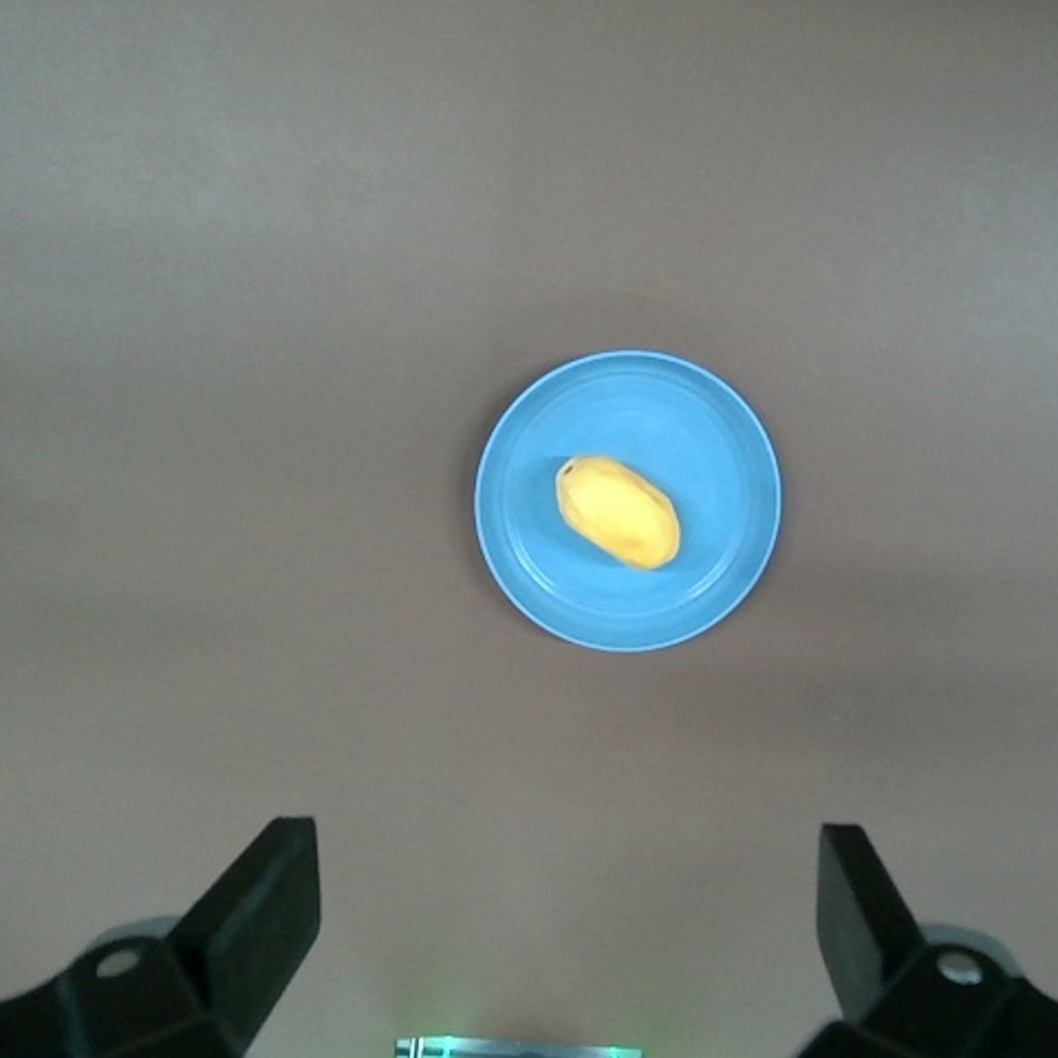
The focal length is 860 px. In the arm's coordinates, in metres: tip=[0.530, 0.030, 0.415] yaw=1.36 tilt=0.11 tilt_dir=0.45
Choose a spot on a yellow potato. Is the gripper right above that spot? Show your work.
Yellow potato: at (609, 501)
Spot straight below the gripper: (568, 511)
Gap right in the picture ≈ 0.025 m
Gap up in the picture ≈ 0.006 m
Picture right, in the arm's axes = (cos(yaw), sin(yaw)) = (cos(1.36), sin(1.36)) = (0.209, 0.978)
Picture up, in the arm's axes = (-sin(yaw), cos(yaw)) = (-0.978, 0.209)
Move = gap right × picture right + gap up × picture up = 0.025 × (0.209, 0.978) + 0.006 × (-0.978, 0.209) = (-0.001, 0.026) m
Target = tip + move = (0.530, 0.030) + (-0.001, 0.026) = (0.529, 0.056) m
Distance to move = √((-0.001)² + 0.026²) = 0.026 m
Lined up (within 0.02 m)? 0.026 ≥ 0.02, so no
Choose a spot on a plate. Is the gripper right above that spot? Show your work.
Plate: at (642, 408)
Spot straight below the gripper: (568, 511)
Gap right in the picture ≈ 0.050 m
Gap up in the picture ≈ 0.059 m
Picture right, in the arm's axes = (cos(yaw), sin(yaw)) = (cos(1.36), sin(1.36)) = (0.209, 0.978)
Picture up, in the arm's axes = (-sin(yaw), cos(yaw)) = (-0.978, 0.209)
Move = gap right × picture right + gap up × picture up = 0.050 × (0.209, 0.978) + 0.059 × (-0.978, 0.209) = (-0.047, 0.061) m
Target = tip + move = (0.530, 0.030) + (-0.047, 0.061) = (0.483, 0.091) m
Distance to move = √((-0.047)² + 0.061²) = 0.077 m
Lined up (within 0.02 m)? 0.077 ≥ 0.02, so no
